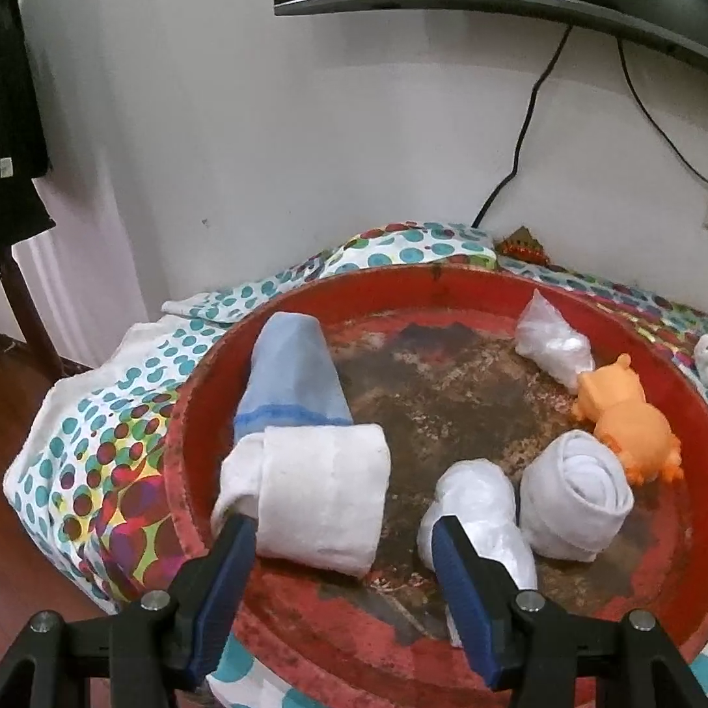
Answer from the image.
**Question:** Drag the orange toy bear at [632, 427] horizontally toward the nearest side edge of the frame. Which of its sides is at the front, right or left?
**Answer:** right

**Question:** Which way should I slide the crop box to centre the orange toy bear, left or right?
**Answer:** right

